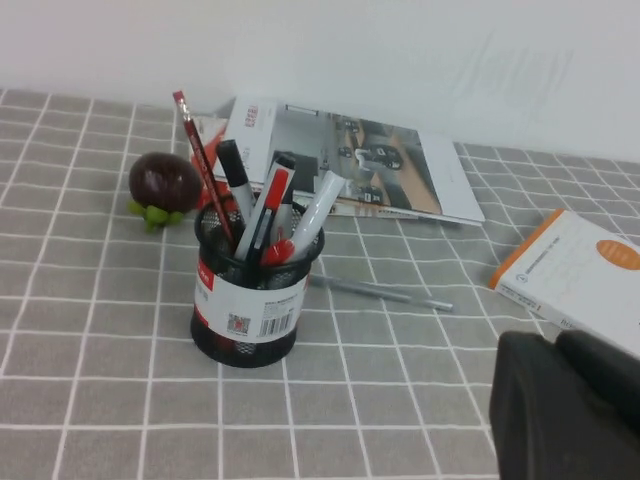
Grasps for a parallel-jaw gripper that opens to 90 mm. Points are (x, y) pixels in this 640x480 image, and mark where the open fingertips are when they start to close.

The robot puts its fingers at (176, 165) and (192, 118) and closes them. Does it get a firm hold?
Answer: No

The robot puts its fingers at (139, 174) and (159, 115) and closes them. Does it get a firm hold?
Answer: No

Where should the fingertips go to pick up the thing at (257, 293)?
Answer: [[255, 179], [355, 215]]

